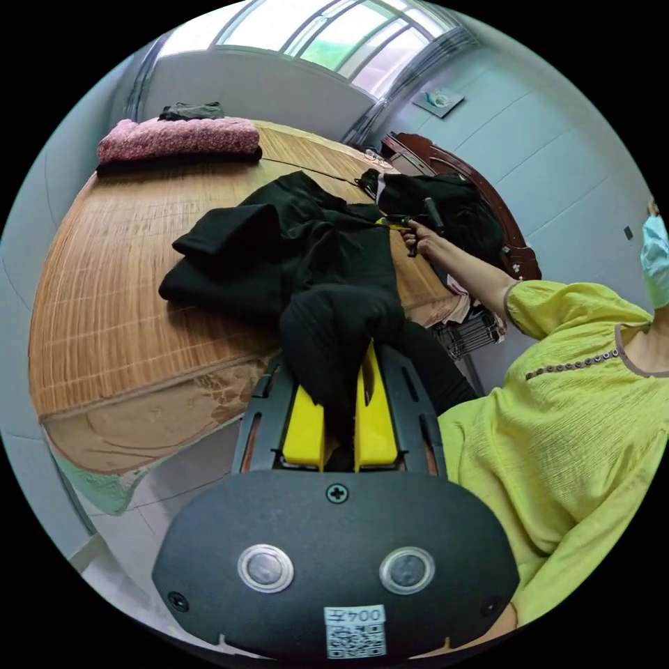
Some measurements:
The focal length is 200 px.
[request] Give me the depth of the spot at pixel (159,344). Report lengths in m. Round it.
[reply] 0.23
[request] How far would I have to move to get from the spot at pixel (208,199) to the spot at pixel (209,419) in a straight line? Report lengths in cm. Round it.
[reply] 53
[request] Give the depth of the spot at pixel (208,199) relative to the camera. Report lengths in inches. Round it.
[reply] 15
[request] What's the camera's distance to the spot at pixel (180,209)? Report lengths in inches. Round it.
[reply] 13
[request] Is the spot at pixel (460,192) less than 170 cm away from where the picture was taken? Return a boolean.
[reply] true
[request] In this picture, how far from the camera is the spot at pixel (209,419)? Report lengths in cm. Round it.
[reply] 30
